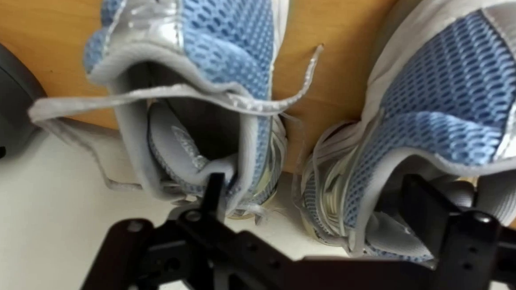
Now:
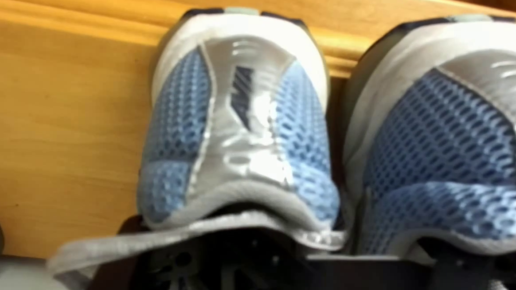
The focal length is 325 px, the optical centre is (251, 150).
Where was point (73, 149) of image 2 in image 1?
[83, 21]
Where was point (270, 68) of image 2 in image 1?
out of view
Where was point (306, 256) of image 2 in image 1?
on the gripper
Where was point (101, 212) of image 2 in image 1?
hidden
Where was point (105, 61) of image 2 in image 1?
out of view
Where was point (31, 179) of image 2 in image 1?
[57, 48]
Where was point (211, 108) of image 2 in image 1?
out of view
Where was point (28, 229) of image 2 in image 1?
[64, 93]
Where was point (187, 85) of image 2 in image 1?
out of view
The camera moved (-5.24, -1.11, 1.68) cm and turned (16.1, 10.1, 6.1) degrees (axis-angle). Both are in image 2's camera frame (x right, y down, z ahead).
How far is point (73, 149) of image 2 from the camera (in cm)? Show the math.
Same point in image 1: (83, 21)
Lens distortion: small
Without the rotation = (83, 21) rotated by (-16.1, -10.1, -6.1) degrees = (7, 132)
Shift in x = 7 − 73 = -66 px
Pixels from centre = 7 − 251 = -244 px
Depth = (focal length × move right − pixels from centre × move ahead) ÷ shift = (325 × (-5.24) − (-244) × 1.68) ÷ (-66) = (-1703 − (-409.92)) ÷ (-66) = -1293.08 ÷ (-66) = 19.6 cm
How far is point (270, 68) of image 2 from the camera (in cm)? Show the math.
Same point in image 1: out of view, so can't triangulate
Depth by eye ≈ 10.1 cm
